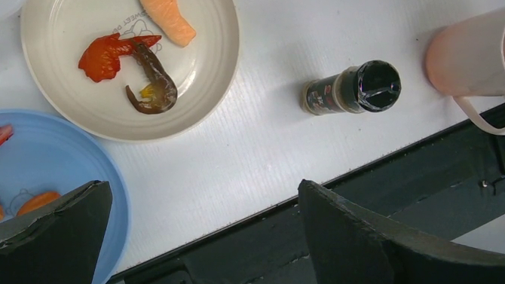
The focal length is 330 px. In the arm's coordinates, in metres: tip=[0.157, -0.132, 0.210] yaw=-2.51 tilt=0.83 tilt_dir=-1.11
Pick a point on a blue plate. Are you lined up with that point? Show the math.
Blue plate: at (52, 157)
Going straight down, the gripper lands at: (171, 153)
Error right in the image ~ -0.115 m
Error up in the image ~ -0.004 m
Image right, in the arm's axes = (cos(yaw), sin(yaw)) = (cos(-2.51), sin(-2.51)) = (-0.807, -0.590)
Image up, in the arm's axes = (-sin(yaw), cos(yaw)) = (0.590, -0.807)
Move = error right * image right + error up * image up = -0.115 * (-0.807, -0.590) + (-0.004) * (0.590, -0.807) = (0.090, 0.071) m
New position = tip + move = (0.157, -0.132) + (0.090, 0.071) = (0.247, -0.061) m
Length of the move = sqrt(0.090**2 + 0.071**2) = 0.115 m
Lined up (within 0.02 m)? 0.115 >= 0.02, so no
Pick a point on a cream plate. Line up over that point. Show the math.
Cream plate: at (83, 7)
Going straight down, the gripper lands at: (171, 153)
Error right in the image ~ -0.083 m
Error up in the image ~ 0.140 m
Image right, in the arm's axes = (cos(yaw), sin(yaw)) = (cos(-2.51), sin(-2.51)) = (-0.807, -0.590)
Image up, in the arm's axes = (-sin(yaw), cos(yaw)) = (0.590, -0.807)
Move = error right * image right + error up * image up = -0.083 * (-0.807, -0.590) + 0.140 * (0.590, -0.807) = (0.150, -0.064) m
New position = tip + move = (0.157, -0.132) + (0.150, -0.064) = (0.307, -0.196) m
Length of the move = sqrt(0.150**2 + (-0.064)**2) = 0.163 m
Lined up before the move (within 0.02 m)? 0.163 >= 0.02, so no
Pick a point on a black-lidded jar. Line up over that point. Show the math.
Black-lidded jar: at (362, 90)
Going straight down, the gripper lands at: (171, 153)
Error right in the image ~ 0.140 m
Error up in the image ~ 0.056 m
Image right, in the arm's axes = (cos(yaw), sin(yaw)) = (cos(-2.51), sin(-2.51)) = (-0.807, -0.590)
Image up, in the arm's axes = (-sin(yaw), cos(yaw)) = (0.590, -0.807)
Move = error right * image right + error up * image up = 0.140 * (-0.807, -0.590) + 0.056 * (0.590, -0.807) = (-0.080, -0.128) m
New position = tip + move = (0.157, -0.132) + (-0.080, -0.128) = (0.077, -0.260) m
Length of the move = sqrt((-0.080)**2 + (-0.128)**2) = 0.151 m
Lined up before the move (within 0.02 m)? 0.151 >= 0.02, so no
